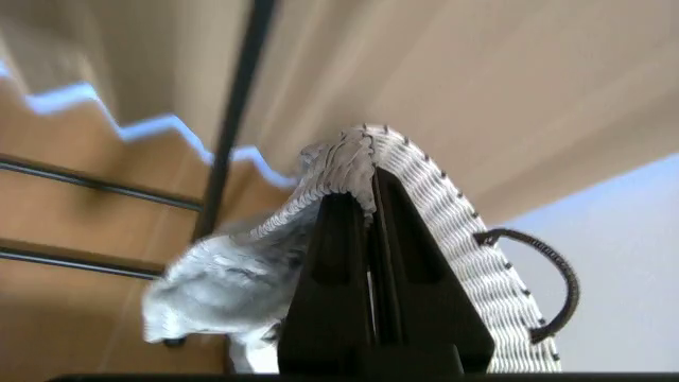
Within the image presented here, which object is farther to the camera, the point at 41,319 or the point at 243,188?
the point at 243,188

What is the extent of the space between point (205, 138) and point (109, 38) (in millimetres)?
253

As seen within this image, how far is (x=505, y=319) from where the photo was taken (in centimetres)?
47.1

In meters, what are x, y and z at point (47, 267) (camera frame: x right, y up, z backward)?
(-0.498, -0.128, -0.575)

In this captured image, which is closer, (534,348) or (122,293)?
(534,348)

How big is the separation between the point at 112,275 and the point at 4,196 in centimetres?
22.4

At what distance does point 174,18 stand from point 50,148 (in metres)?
0.354

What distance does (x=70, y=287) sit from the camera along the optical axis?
0.580m

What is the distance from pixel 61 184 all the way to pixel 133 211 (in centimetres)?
13.2

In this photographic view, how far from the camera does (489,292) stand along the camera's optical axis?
1.612 ft

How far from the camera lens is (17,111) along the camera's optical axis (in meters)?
0.637

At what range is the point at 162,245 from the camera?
2.174 feet

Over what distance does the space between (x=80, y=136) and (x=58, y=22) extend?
0.205 metres

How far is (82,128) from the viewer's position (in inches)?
26.48

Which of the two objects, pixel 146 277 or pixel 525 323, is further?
pixel 146 277

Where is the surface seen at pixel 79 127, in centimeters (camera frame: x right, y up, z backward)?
(-51.7, 13.0, -67.1)

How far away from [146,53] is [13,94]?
0.925 ft

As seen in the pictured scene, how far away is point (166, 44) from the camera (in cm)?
59.8

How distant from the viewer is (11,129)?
2.041 feet

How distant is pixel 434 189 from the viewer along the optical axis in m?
0.528

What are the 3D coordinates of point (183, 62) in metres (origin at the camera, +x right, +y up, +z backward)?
(-0.289, 0.243, -0.631)
